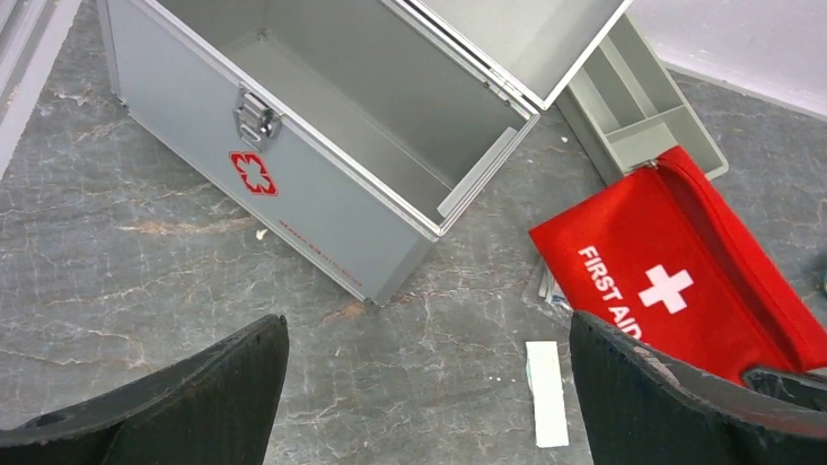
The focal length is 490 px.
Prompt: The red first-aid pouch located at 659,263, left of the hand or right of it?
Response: Looks like right.

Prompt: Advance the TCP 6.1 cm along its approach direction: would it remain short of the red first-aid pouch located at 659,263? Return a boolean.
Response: True

